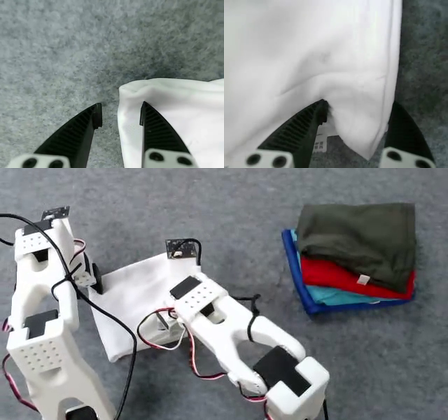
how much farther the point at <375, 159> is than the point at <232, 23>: 0.02 m
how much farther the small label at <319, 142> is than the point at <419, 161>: 0.07 m
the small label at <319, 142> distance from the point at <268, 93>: 0.06 m
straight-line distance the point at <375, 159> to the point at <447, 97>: 0.07 m
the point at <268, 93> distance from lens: 0.13 m
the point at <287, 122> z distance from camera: 0.10 m
